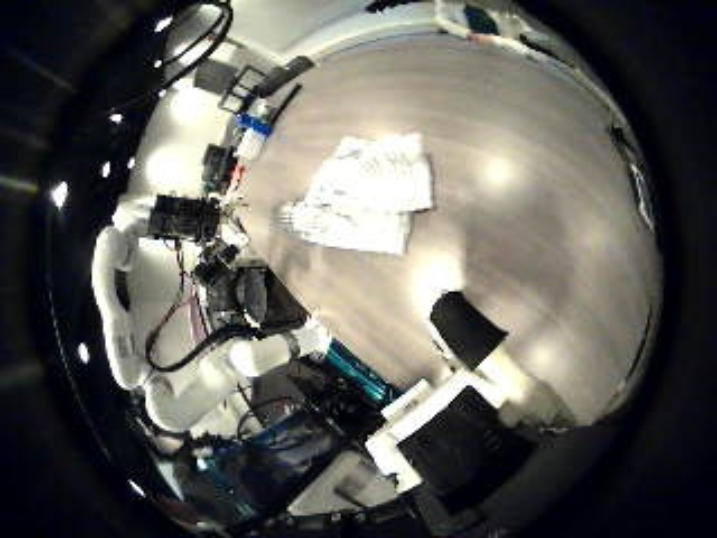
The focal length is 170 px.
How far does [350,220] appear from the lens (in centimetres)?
42.5

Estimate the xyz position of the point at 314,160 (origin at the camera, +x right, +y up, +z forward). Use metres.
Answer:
(-0.134, 0.374, 0.539)

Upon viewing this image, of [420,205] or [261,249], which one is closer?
[420,205]

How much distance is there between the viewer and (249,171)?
912 mm

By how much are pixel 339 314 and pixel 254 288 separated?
52.87 inches

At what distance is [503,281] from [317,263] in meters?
0.47

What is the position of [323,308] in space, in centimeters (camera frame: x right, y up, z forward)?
(-8.5, -12.9, 49.2)

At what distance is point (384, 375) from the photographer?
0.38 m

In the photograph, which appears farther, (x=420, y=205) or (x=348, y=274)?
(x=348, y=274)

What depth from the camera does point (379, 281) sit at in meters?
0.39

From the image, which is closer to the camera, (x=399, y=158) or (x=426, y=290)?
(x=399, y=158)

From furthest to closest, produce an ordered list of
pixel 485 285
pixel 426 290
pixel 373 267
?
pixel 373 267 > pixel 426 290 > pixel 485 285

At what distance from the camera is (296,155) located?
60.6cm

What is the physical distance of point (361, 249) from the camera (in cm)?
42.1

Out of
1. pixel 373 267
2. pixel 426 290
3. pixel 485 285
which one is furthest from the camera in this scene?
pixel 373 267

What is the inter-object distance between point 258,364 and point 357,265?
38.4 centimetres

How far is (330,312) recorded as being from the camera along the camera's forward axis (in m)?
0.48

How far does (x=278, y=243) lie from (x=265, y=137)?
2.508ft

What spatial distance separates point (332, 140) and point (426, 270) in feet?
1.69

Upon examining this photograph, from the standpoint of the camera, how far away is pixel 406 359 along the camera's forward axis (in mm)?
347

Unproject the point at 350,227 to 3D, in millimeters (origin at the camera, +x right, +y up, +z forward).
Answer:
(-4, 95, 427)

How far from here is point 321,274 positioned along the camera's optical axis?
1.640 feet

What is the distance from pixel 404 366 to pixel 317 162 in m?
0.67
